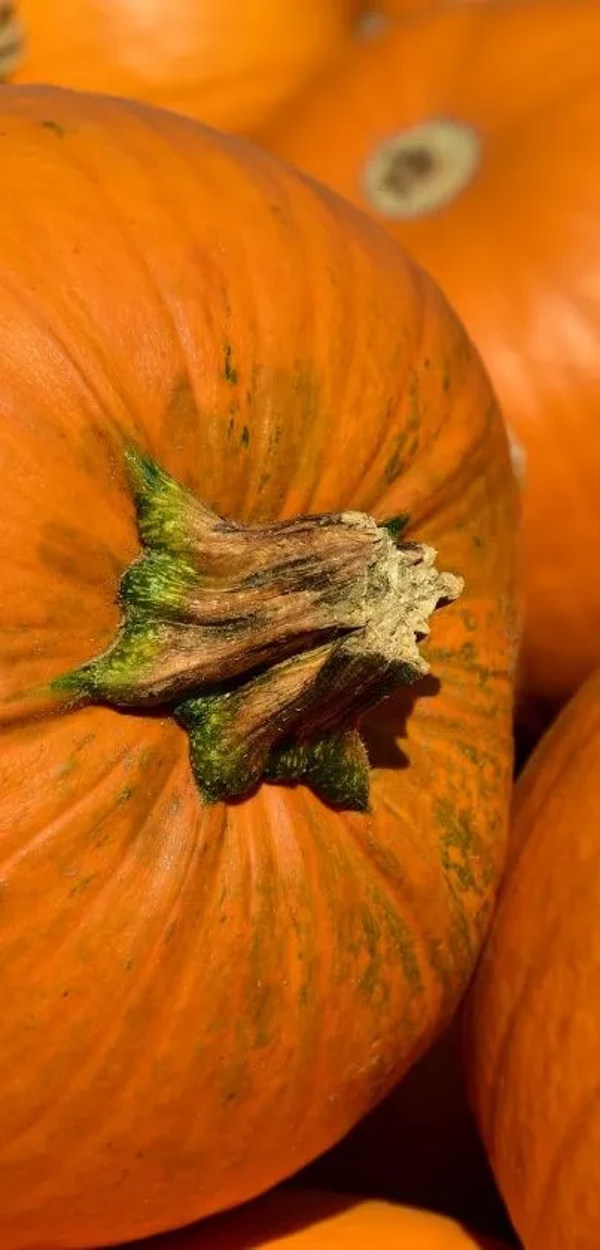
is the pumpkin stem at x=265, y=635 thinner than 20cm across
Format: JSON
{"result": true}
Estimate depth: the pumpkin stem at x=265, y=635. In cm, please. Format: JSON
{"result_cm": 55.2}
